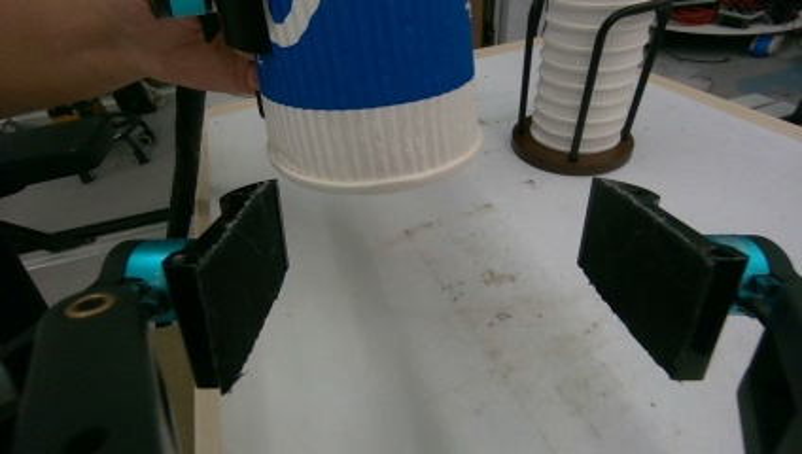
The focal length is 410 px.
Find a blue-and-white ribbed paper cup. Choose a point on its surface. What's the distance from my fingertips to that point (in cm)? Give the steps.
Where the fingertips would meet: pixel (433, 250), depth ≈ 11.2 cm
Blue-and-white ribbed paper cup: pixel (366, 70), depth ≈ 9.7 cm
Ahead = object depth - fingertip depth = 9.7 - 11.2 = -1.5 cm
Right of the fingertips ≈ -1.7 cm
Down from the fingertips ≈ -4.3 cm
Total distance = √(ahead² + right² + down²) = √((-1.5)² + (-1.7)² + (-4.3)²) = 4.9 cm
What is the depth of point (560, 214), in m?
0.311
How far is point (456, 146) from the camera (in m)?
0.115
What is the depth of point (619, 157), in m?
0.347
